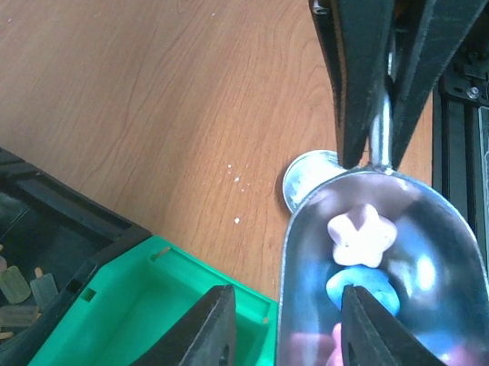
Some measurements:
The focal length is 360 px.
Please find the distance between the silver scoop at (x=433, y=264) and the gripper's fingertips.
Around 0.053 meters, I'd say.
